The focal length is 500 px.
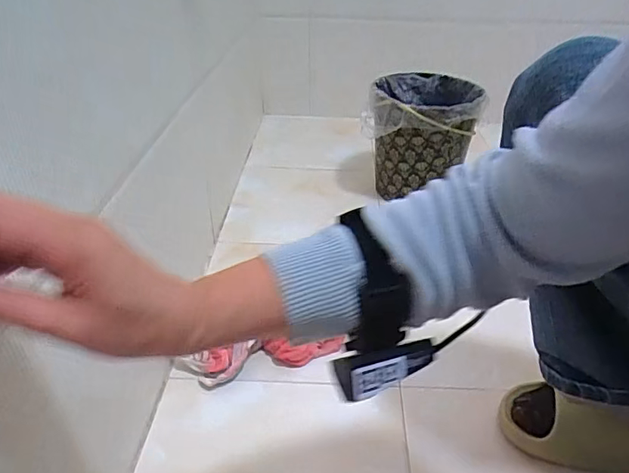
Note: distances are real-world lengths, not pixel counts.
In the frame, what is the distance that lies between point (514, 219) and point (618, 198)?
59 millimetres

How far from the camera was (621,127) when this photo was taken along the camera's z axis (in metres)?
0.230

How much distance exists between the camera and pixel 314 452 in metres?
0.564

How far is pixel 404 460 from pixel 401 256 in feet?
1.105

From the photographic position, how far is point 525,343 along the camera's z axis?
71.5 centimetres

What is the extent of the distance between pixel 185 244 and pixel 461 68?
45.36 inches

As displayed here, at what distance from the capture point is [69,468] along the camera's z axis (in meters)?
0.445

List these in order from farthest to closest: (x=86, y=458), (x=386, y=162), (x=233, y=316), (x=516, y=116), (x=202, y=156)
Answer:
(x=202, y=156)
(x=386, y=162)
(x=86, y=458)
(x=516, y=116)
(x=233, y=316)

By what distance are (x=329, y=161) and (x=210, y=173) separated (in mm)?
287

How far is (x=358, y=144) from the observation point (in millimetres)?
1293

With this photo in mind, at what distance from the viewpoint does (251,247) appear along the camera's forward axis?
932mm

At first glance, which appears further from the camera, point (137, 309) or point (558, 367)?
point (558, 367)

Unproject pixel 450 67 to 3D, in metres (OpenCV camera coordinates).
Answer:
(0.438, -0.545, 1.574)

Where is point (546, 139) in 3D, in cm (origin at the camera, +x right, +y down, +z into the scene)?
(13.1, -5.5, 27.3)

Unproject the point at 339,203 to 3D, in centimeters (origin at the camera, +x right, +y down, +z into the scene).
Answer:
(5.5, -7.3, 107.4)

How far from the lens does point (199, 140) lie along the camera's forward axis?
1.092 meters

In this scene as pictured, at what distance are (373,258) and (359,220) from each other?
3.3 centimetres

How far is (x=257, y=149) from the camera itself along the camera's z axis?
4.021ft

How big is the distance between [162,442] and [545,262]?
1.503ft

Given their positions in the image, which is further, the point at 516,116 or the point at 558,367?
the point at 558,367

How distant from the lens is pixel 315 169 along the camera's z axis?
1.188 m

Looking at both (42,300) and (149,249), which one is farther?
(149,249)

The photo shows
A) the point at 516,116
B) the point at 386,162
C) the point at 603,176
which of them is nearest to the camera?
the point at 603,176
